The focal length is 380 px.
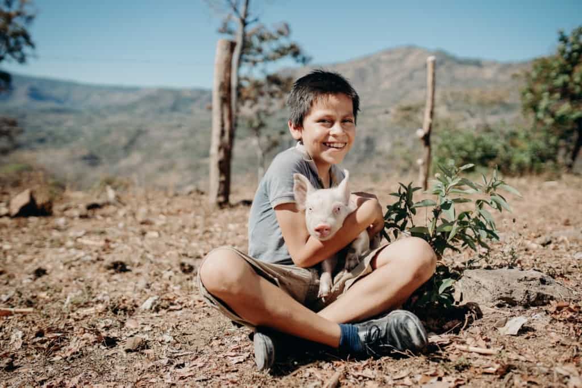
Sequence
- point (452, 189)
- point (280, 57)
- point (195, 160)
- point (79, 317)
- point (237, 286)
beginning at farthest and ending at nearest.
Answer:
point (195, 160) > point (280, 57) > point (79, 317) > point (452, 189) > point (237, 286)

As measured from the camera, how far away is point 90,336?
282cm

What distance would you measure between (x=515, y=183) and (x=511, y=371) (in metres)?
8.26

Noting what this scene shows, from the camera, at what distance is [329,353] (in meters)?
2.27

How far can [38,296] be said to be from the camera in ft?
12.0

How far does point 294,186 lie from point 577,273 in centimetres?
237

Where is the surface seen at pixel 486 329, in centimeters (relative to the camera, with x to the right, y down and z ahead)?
(122, 85, 234)

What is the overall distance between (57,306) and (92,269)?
3.24 feet

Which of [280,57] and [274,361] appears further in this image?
[280,57]

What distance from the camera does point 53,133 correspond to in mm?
55875

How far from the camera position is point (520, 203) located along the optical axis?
681 centimetres

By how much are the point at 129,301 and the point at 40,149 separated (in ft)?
174

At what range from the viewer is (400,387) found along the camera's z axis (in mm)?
1903

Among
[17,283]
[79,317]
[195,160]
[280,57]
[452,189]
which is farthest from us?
[195,160]

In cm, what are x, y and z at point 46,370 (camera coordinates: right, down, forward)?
(-154, 111, 237)

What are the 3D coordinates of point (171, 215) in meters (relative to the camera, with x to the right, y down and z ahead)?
(-2.22, 0.39, 7.01)

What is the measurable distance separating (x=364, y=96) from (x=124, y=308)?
5727 cm

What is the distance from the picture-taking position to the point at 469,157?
11805 millimetres

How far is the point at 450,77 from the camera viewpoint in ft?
234

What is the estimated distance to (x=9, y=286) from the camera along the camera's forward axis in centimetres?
395

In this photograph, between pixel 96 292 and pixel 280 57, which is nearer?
pixel 96 292

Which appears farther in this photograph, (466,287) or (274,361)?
(466,287)

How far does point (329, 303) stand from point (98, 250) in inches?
150
